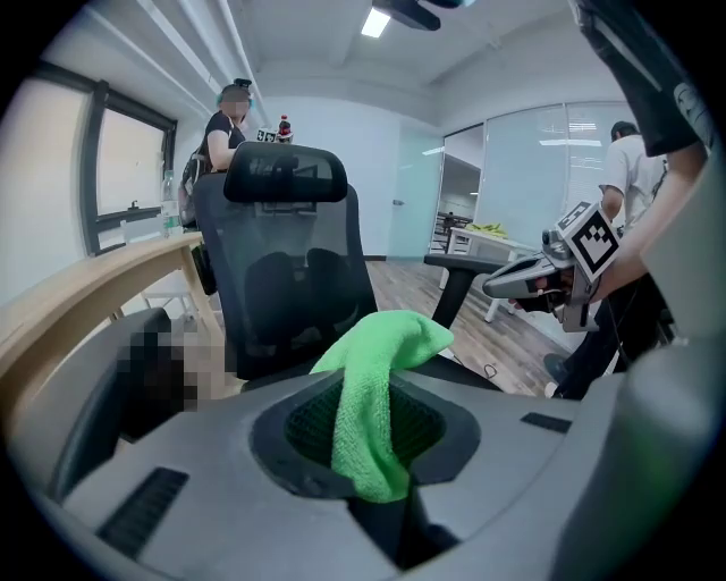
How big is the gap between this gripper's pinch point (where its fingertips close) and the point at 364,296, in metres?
0.43

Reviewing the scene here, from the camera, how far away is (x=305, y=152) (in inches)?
15.98

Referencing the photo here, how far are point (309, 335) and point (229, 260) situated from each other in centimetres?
28.9

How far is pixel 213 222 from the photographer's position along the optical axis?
31.7 centimetres

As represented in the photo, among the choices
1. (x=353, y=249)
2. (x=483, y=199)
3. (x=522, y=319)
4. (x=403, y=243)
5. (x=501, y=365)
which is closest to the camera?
(x=353, y=249)

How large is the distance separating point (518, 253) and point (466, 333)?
0.81 m

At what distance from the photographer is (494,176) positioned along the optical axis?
5.517 ft

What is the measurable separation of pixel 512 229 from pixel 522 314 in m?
0.99

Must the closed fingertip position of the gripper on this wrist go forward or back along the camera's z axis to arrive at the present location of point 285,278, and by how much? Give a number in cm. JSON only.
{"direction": "forward", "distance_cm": 30.5}

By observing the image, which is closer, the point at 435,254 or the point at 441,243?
the point at 435,254

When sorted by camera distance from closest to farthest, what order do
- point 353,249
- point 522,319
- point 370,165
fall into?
point 353,249 → point 522,319 → point 370,165

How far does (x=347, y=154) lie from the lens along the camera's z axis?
82.91 inches

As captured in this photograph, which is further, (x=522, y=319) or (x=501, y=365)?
(x=522, y=319)

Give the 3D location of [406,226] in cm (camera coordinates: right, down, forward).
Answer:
(72.7, -107.0, 279.2)

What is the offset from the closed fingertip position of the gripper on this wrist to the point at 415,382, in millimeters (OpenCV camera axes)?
(19, -3, -27)

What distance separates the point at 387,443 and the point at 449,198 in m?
3.91

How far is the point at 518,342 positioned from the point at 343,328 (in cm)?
163.2

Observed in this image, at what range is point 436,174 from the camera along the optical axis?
101.24 inches

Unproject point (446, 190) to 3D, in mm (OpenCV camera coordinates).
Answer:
(1632, -1965, 2942)

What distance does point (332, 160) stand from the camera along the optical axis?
0.44 metres

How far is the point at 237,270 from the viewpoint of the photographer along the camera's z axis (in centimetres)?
34.8

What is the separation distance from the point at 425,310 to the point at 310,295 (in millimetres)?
1421

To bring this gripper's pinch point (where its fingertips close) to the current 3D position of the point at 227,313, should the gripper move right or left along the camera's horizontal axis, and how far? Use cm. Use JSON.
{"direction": "left", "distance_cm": 31.7}

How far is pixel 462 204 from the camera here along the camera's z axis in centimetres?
312.4

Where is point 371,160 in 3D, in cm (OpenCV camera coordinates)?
(11.0, -192.9, 222.4)

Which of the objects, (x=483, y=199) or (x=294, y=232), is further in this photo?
(x=483, y=199)

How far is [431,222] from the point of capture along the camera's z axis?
2.90m
